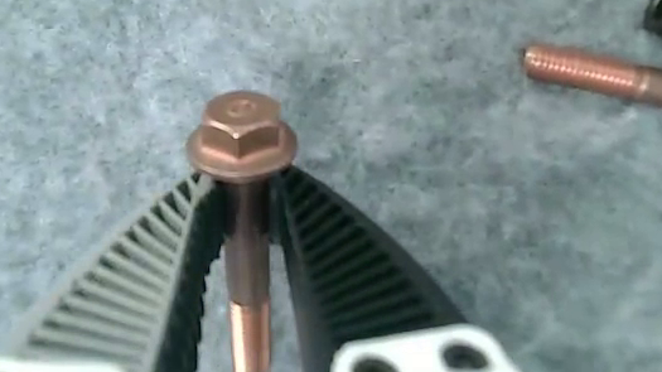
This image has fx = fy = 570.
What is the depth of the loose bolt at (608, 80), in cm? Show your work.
Physical span: about 1.0 cm
Opposite edges: (606, 94), (613, 58)
Apparent span = sqrt((613 - 606)^2 + (94 - 58)^2) = 37 px
Depth = focal length * physical span / apparent span = 570 * 1.0 / 37 = 15.4 cm
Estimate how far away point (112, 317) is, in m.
0.085
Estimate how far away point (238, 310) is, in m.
0.142
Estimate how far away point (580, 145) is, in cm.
16.6
